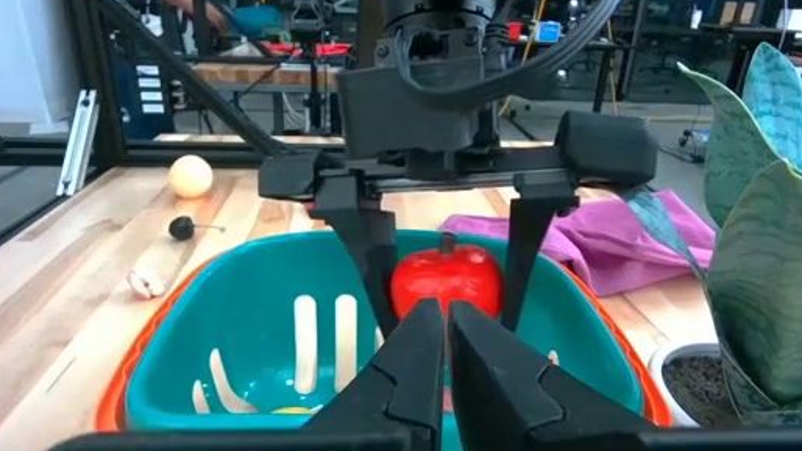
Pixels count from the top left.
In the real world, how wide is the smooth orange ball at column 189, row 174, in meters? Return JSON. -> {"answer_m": 0.050}
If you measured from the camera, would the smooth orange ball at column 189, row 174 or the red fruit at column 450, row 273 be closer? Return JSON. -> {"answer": "red fruit"}
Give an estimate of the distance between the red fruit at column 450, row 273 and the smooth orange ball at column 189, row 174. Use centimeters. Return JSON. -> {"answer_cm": 48.1}
